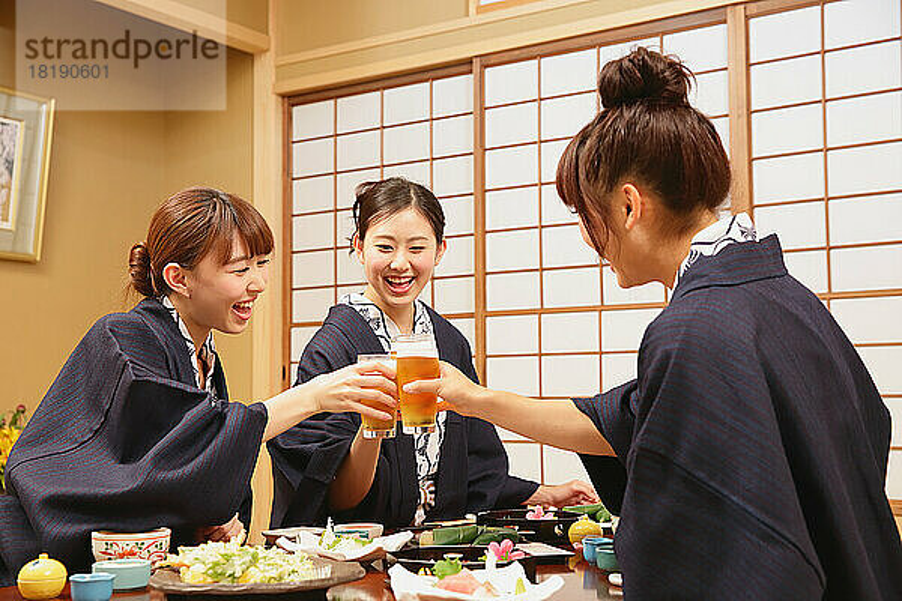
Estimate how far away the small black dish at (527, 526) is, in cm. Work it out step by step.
Edge pixels: (476, 517), (577, 519)
Real size ≈ 21.4 cm
Size in the image = √((577 - 476)² + (519 - 517)²) = 101 px
Focal length ≈ 940 px
Depth = focal length × real size / size in the image = 940 × 21.4 / 101 = 199.2 cm
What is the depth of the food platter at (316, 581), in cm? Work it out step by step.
Edge pixels: (151, 587), (365, 572)
Real size ≈ 31.9 cm
Size in the image = √((365 - 151)² + (587 - 572)²) = 215 px
Depth = focal length × real size / size in the image = 940 × 31.9 / 215 = 139.5 cm
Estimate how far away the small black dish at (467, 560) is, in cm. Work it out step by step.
Edge pixels: (392, 556), (536, 566)
Real size ≈ 24.5 cm
Size in the image = √((536 - 392)² + (566 - 556)²) = 144 px
Depth = focal length × real size / size in the image = 940 × 24.5 / 144 = 159.9 cm
